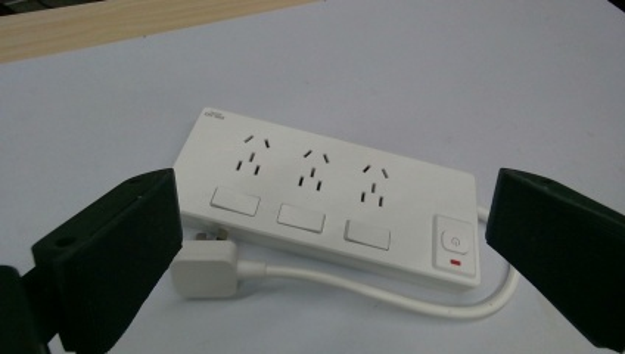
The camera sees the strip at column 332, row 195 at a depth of 219 millimeters.
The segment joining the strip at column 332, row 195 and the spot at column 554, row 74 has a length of 318 millimeters.
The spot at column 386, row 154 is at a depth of 242 millimeters.
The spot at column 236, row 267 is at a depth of 187 millimeters.
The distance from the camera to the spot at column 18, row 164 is 226 millimeters.
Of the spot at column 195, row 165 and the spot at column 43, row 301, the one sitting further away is the spot at column 195, row 165.
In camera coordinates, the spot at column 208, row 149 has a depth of 225 millimeters.
